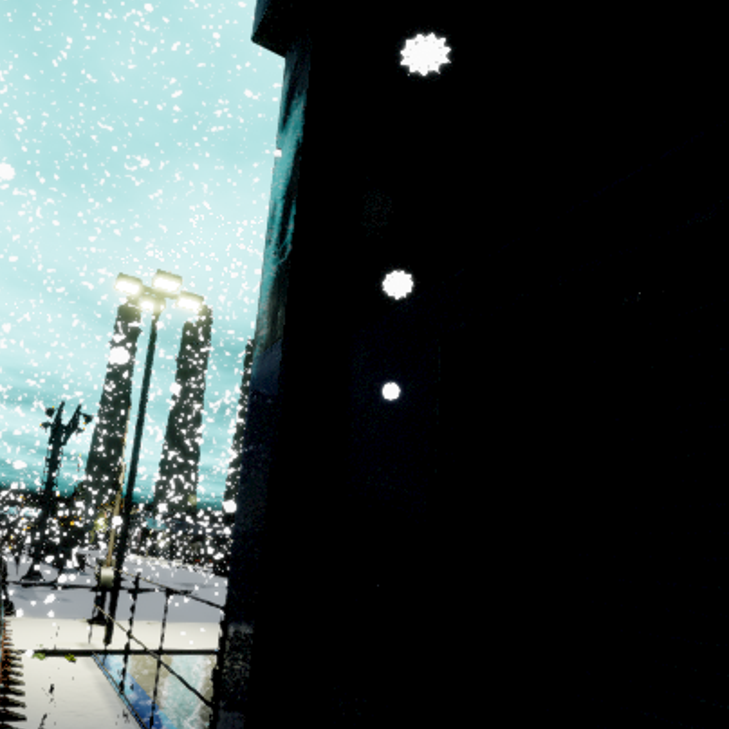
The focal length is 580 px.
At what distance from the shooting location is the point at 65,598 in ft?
83.0

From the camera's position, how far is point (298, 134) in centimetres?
735

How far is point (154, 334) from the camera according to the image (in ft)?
53.2

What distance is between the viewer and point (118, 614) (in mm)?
21333

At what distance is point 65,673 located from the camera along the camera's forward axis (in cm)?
1064

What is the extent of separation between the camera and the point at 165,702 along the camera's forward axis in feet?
30.3

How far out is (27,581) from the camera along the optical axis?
28.8 metres

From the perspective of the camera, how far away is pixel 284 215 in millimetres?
7168
